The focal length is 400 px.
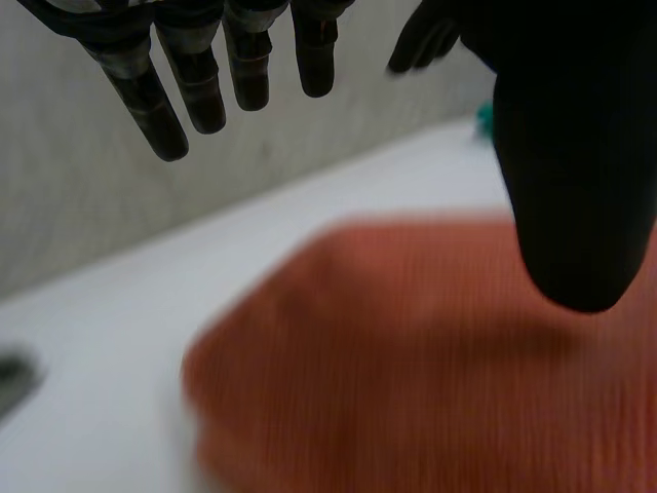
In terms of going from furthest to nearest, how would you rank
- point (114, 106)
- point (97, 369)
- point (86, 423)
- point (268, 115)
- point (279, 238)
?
1. point (268, 115)
2. point (114, 106)
3. point (279, 238)
4. point (97, 369)
5. point (86, 423)

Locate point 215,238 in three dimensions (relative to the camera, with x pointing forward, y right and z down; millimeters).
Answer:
(538, -153, -15)

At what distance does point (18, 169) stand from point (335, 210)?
41.7 cm

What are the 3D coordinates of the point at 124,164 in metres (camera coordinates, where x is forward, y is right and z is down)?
(0.587, -0.300, -0.125)

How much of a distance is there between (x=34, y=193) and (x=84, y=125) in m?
0.113

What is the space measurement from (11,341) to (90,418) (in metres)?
0.226

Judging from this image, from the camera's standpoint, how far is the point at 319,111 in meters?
0.736

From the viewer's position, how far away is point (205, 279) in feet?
1.327

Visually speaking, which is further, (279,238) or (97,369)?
(279,238)

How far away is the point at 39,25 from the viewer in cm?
50.6

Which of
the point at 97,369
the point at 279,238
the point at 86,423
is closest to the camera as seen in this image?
the point at 86,423

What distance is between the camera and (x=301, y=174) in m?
0.743

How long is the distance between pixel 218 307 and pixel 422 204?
239 mm

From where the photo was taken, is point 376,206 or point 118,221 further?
point 118,221

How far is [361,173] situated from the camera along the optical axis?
0.663 meters

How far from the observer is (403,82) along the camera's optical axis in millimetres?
823

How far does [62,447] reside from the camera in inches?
9.03

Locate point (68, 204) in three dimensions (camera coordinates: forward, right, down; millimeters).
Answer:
(559, -365, -63)

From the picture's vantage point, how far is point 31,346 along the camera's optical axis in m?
0.369

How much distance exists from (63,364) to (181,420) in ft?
0.529

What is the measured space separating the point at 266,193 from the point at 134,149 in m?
0.220

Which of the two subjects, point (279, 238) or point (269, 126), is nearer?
point (279, 238)

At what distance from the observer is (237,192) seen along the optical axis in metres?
0.686
